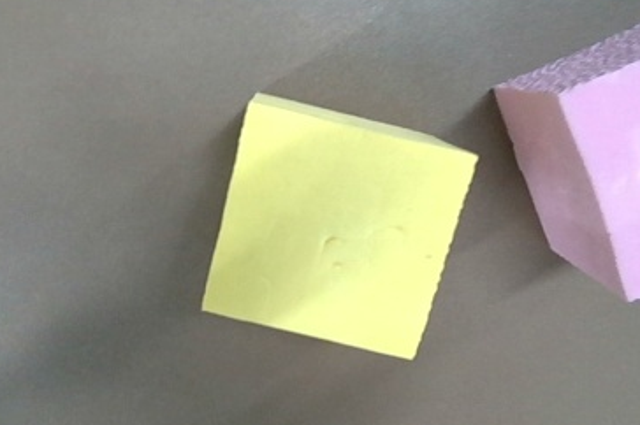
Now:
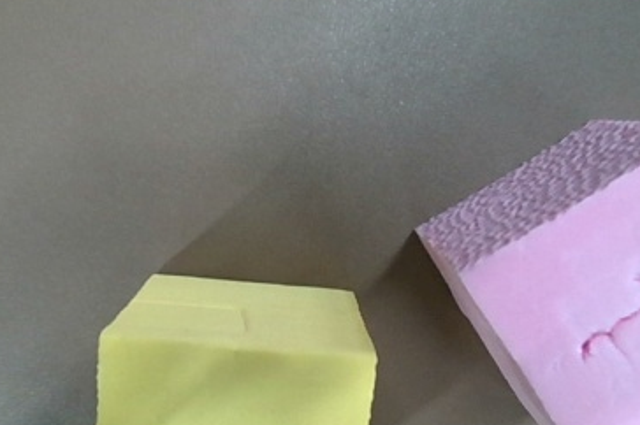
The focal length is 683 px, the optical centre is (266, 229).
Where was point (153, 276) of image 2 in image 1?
[258, 93]
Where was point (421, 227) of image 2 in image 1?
[500, 84]
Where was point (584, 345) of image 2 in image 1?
out of view
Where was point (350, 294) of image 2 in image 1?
[428, 135]
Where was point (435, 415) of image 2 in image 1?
[478, 256]
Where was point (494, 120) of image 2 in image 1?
[580, 0]
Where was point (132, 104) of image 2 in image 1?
out of view
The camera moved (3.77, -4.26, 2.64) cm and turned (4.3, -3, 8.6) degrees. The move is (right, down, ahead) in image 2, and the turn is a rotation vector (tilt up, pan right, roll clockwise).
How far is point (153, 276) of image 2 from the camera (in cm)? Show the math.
Match in image 1: (258, 93)
Lens distortion: small
Corrected for the turn = (258, 93) rotated by (-4.3, 3, -8.6) degrees = (277, 145)
Parallax in y = 145 - 276 = -131 px
Pixels from centre = 145 - 229 = -84 px
Depth = (focal length × move down - pixels from centre × move ahead) / parallax = (683 × (-4.26) - (-84) × 2.64) / (-131) = (-2909.58 - (-221.76)) / (-131) = -2687.82 / (-131) = 20.5 cm
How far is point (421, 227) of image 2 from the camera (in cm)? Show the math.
Match in image 1: (500, 84)
Lens distortion: small
Corrected for the turn = (500, 84) rotated by (-4.3, 3, -8.6) degrees = (516, 99)
Parallax in y = 99 - 227 = -128 px
Pixels from centre = 99 - 229 = -130 px
Depth = (focal length × move down - pixels from centre × move ahead) / parallax = (683 × (-4.26) - (-130) × 2.64) / (-128) = (-2909.58 - (-343.2)) / (-128) = -2566.38 / (-128) = 20.0 cm
